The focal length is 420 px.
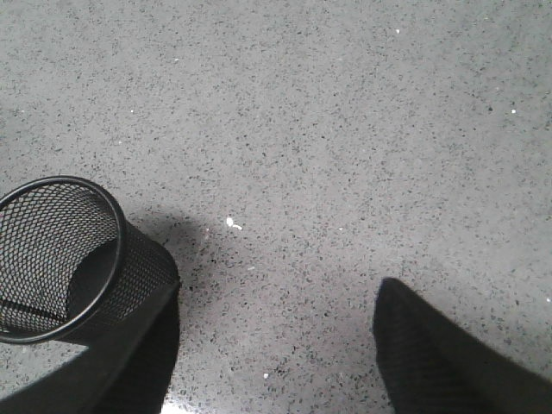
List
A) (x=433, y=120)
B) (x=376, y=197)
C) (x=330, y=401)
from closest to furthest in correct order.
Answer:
1. (x=330, y=401)
2. (x=376, y=197)
3. (x=433, y=120)

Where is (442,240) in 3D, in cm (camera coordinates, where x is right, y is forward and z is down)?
(11.4, 29.7, 3.0)

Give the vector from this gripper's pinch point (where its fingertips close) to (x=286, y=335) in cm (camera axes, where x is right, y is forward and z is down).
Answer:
(0.4, 16.4, 5.9)

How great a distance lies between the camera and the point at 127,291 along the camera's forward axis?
0.23 metres

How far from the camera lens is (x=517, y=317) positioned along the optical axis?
0.890 ft

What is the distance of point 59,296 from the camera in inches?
11.67

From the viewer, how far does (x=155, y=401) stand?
91 mm

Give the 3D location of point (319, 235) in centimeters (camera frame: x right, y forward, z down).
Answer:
(2.9, 30.7, 2.8)

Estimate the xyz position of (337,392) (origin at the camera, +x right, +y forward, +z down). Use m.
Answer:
(0.036, 0.264, 0.121)

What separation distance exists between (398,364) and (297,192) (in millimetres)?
231

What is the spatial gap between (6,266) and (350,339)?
21.4cm

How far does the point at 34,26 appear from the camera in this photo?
0.43 meters

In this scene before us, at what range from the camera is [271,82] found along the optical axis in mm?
370

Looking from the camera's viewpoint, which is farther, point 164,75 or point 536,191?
point 164,75

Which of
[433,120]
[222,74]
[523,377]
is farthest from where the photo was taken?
[222,74]

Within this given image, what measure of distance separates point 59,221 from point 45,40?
0.24 m

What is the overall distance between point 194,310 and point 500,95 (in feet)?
0.95

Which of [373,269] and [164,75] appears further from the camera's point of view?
[164,75]

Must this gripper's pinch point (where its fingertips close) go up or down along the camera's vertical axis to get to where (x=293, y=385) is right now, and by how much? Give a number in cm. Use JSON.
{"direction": "down", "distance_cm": 8.7}

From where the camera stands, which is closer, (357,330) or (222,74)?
(357,330)

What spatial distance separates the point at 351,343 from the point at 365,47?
0.25 m

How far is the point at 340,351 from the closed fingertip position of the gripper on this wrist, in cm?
17.5

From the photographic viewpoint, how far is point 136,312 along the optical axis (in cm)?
9.6

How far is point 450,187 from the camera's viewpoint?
31.2cm

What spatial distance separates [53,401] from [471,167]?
1.028 feet

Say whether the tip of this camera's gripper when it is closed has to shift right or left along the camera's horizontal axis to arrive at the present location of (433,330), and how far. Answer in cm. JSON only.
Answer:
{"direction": "right", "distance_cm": 3.0}

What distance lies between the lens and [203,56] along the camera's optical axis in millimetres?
391
